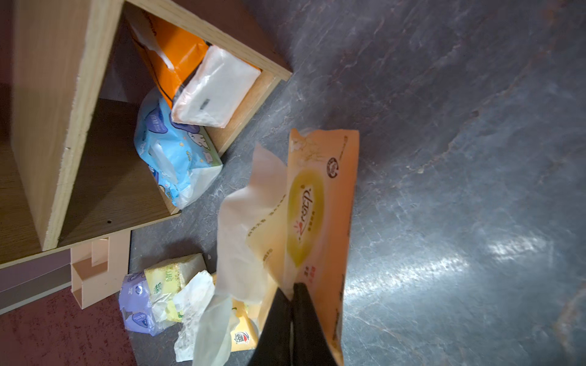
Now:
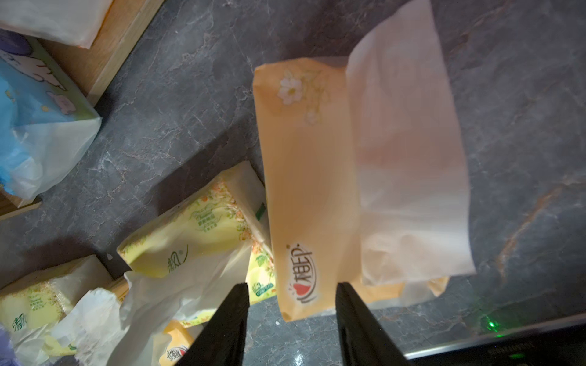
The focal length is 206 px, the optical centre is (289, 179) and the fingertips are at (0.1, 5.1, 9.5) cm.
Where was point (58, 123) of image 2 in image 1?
[204, 168]
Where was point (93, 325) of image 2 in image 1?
[195, 300]
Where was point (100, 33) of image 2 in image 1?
[231, 120]
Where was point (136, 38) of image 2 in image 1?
[247, 121]
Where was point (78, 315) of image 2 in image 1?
[188, 290]
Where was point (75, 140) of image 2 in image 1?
[209, 177]
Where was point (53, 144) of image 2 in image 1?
[200, 178]
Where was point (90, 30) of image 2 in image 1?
[226, 119]
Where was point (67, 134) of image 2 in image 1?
[206, 173]
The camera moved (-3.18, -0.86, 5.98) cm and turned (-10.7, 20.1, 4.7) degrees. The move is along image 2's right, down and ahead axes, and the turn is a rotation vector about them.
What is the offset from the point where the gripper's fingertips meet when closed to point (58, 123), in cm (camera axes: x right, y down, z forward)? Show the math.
In image 1: (204, 168)
Lens distortion: small
Without the rotation = (204, 168) rotated by (10.7, -20.1, -4.7) degrees = (93, 133)
Disparity in x = 93 − 58 = 35 px
Pixels from centre = 93 − 289 = -196 px
Depth = (focal length × move right − pixels from centre × move ahead) / disparity = (206 × (-3.18) − (-196) × 5.98) / 35 = (-655.08 − (-1172.08)) / 35 = 517 / 35 = 14.8 cm
Right of the camera ≈ -16.7 cm
Down from the camera ≈ -3.7 cm
From the fingertips = (right, down, depth) − fingertips = (-16.7, -3.7, 14.8) − (0.1, 5.1, 9.5) = (-16.8, -8.8, 5.3) cm
If I closed now, would that point be between the fingertips? no
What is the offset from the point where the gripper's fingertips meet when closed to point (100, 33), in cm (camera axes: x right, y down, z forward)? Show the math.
In image 1: (231, 120)
Lens distortion: small
Without the rotation = (231, 120) rotated by (10.7, -20.1, -4.7) degrees = (122, 68)
Disparity in y = 68 − 33 = 35 px
Pixels from centre = 68 − 179 = -111 px
Depth = (focal length × move down − pixels from centre × move ahead) / disparity = (206 × (-0.86) − (-111) × 5.98) / 35 = (-177.16 − (-663.78)) / 35 = 486.62 / 35 = 13.9 cm
Right of the camera ≈ -12.8 cm
Down from the camera ≈ -9.2 cm
From the fingertips = (right, down, depth) − fingertips = (-12.8, -9.2, 13.9) − (0.1, 5.1, 9.5) = (-12.9, -14.3, 4.4) cm
If I closed now, would that point be between the fingertips? no
